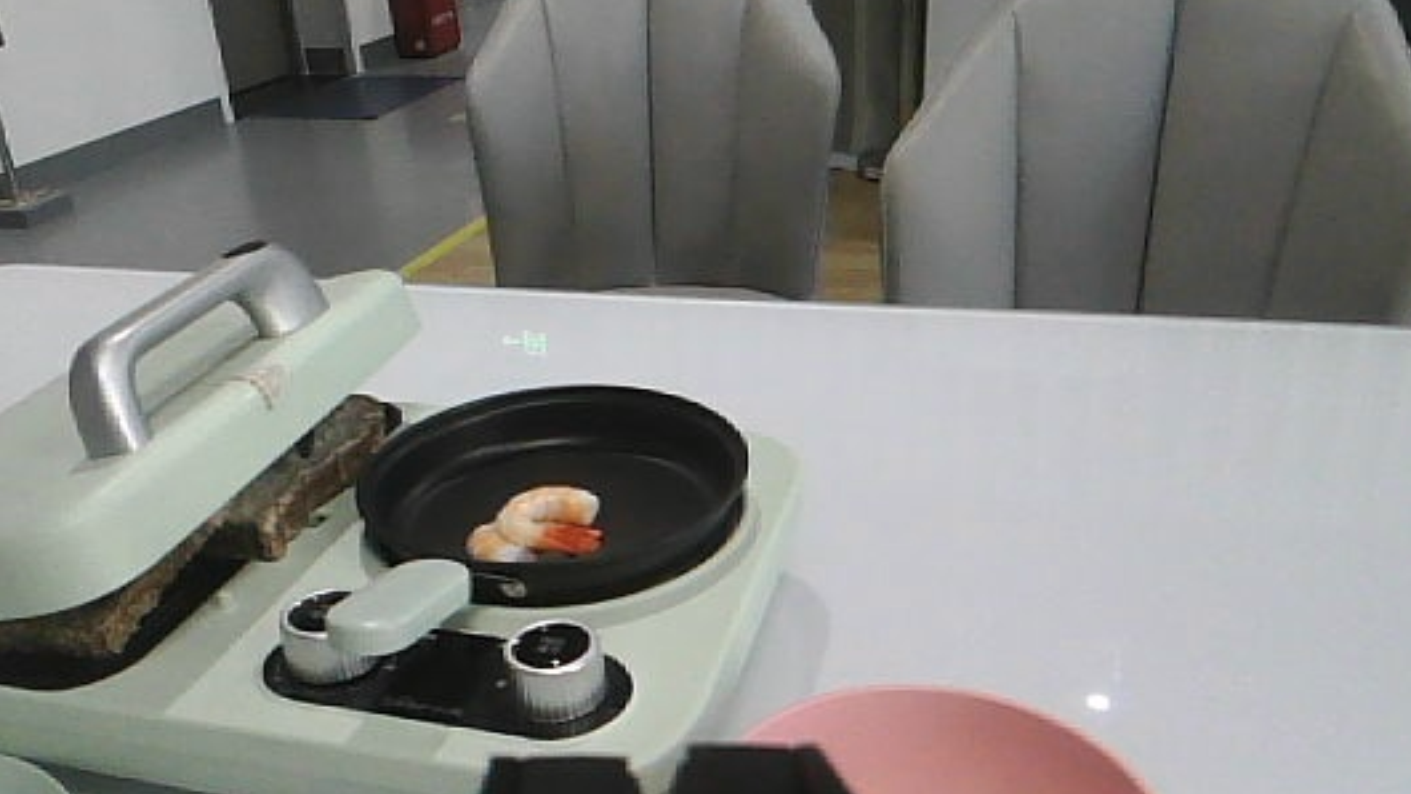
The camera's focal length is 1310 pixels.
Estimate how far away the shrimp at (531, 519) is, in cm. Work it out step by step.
Real size: about 4.0 cm
Edge pixels: (496, 519), (595, 519)
Size in pixels = 595 - 496 = 99 px
Distance = focal length * real size / size in pixels = 1310 * 4.0 / 99 = 52.9 cm
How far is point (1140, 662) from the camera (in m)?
0.533
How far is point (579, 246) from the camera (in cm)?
183.8
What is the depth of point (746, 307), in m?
0.928
